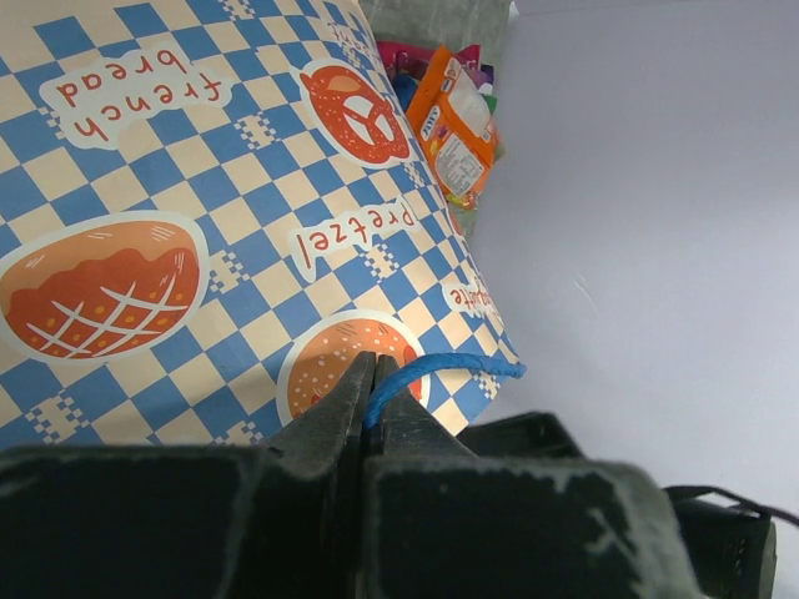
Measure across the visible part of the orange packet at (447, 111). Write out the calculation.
True span ≈ 14.6 cm
Opposite edges: (427, 71), (484, 187)
Apparent span = sqrt((484 - 427)^2 + (187 - 71)^2) = 129 px
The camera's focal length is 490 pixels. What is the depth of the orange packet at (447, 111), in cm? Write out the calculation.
Distance = focal length * true span / apparent span = 490 * 14.6 / 129 = 55.5 cm
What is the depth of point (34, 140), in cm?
15.8
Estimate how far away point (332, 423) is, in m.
0.091
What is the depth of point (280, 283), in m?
0.175
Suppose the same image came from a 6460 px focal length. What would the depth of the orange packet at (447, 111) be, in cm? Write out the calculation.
Distance = focal length * true span / apparent span = 6460 * 14.6 / 129 = 731.1 cm
